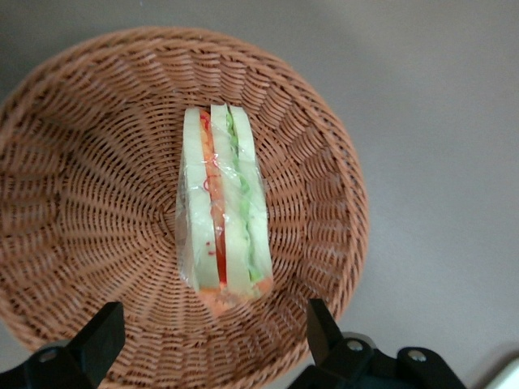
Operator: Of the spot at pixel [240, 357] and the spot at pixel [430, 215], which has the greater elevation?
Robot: The spot at pixel [240, 357].
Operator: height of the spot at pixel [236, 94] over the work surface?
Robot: Approx. 0.028m.
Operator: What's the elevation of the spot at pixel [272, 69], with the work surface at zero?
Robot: Approx. 0.057m.
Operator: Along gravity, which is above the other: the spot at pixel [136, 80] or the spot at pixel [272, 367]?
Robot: The spot at pixel [272, 367].
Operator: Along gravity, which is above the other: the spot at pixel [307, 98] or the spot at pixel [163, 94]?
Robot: The spot at pixel [307, 98].
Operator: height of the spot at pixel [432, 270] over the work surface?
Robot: Approx. 0.000m.
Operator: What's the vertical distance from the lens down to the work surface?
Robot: Approx. 0.288m.
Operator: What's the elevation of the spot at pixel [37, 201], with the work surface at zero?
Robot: Approx. 0.025m.
